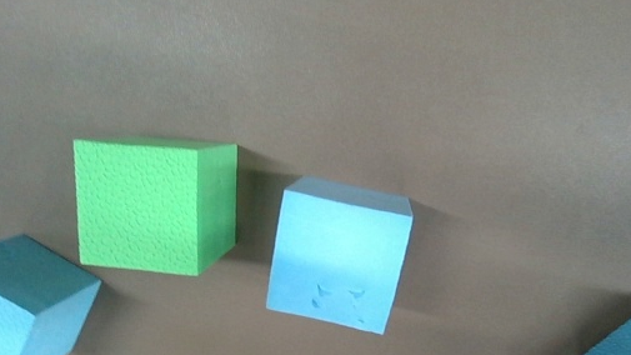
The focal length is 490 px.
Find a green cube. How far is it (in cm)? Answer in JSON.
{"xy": [156, 206], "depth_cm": 22.7}
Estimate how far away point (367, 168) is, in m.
0.274
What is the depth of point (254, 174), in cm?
28.1
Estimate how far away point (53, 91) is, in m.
0.280
